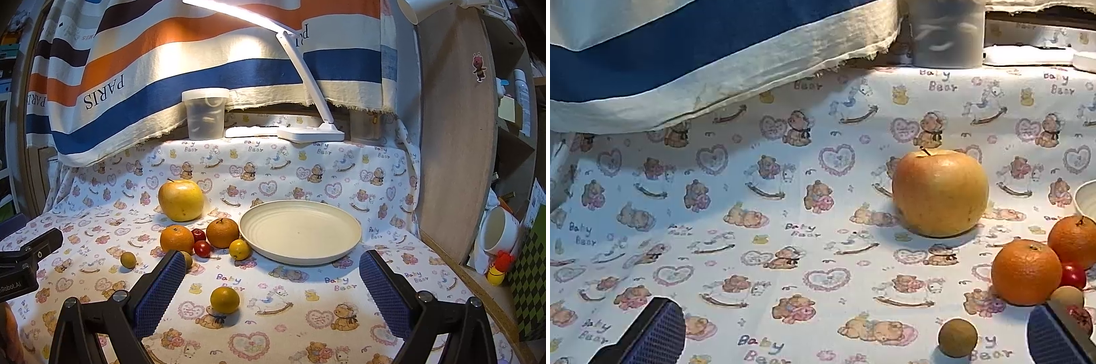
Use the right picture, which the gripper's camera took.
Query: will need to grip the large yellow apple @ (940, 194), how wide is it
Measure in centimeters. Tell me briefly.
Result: Around 9 centimetres across.
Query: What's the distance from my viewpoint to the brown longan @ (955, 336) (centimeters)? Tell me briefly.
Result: About 22 centimetres.
